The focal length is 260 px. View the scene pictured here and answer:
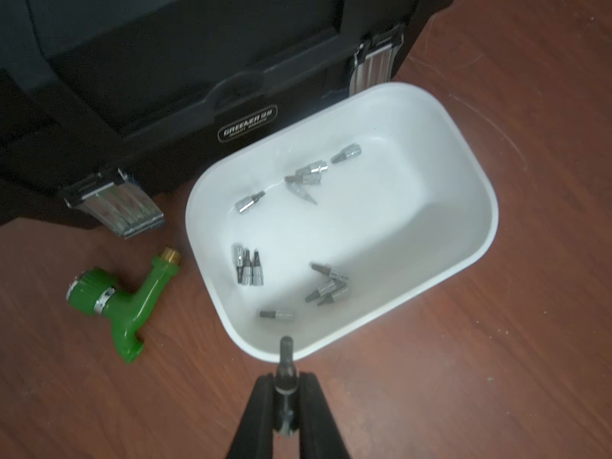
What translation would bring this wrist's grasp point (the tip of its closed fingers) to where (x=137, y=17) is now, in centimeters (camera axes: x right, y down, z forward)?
(-7.7, -15.1, 3.0)

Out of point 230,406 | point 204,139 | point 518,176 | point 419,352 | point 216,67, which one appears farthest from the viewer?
point 518,176

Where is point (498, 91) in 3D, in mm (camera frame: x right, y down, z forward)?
(221, -149, 319)

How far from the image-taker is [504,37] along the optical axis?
0.332 m

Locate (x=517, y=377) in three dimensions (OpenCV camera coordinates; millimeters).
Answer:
(208, 137, 266)

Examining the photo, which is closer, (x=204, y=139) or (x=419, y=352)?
(x=204, y=139)

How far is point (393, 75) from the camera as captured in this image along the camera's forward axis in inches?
11.23

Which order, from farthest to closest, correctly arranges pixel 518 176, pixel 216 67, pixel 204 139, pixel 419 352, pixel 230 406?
pixel 518 176, pixel 419 352, pixel 230 406, pixel 204 139, pixel 216 67

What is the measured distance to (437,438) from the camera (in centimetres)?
25.3

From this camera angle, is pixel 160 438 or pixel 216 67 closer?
pixel 216 67

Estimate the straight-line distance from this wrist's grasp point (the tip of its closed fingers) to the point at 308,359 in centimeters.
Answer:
17.8

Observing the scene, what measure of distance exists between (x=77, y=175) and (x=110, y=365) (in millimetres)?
184

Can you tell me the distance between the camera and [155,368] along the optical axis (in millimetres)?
247

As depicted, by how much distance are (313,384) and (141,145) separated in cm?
18.6

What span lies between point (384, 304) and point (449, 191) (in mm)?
146

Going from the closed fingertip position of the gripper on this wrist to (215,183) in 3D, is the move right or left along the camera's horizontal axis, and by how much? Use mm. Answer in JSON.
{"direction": "left", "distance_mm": 76}

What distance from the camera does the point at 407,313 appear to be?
27.1cm

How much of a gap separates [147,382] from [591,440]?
43.4cm

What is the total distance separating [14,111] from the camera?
125mm

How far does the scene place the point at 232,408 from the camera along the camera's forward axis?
0.245m

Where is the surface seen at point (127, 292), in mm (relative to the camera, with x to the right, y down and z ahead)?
(-178, 59, 243)

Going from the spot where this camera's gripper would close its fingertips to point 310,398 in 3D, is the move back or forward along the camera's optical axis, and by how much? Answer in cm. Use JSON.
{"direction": "back", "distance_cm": 1.8}

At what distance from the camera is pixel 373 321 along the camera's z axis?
0.268 m

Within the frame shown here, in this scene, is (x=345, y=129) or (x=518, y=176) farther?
(x=518, y=176)

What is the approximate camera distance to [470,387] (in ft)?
0.860

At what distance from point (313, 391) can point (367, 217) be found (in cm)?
22.0

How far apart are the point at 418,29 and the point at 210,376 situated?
1.183 ft
